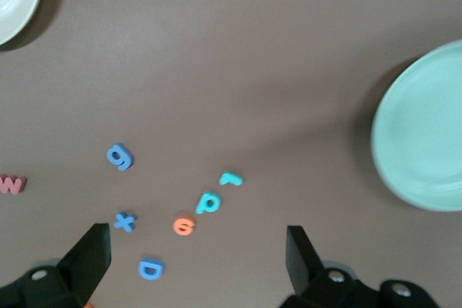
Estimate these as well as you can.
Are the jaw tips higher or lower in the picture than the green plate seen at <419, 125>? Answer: lower
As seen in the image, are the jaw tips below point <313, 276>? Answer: no
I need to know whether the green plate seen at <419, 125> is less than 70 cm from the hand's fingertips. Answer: yes
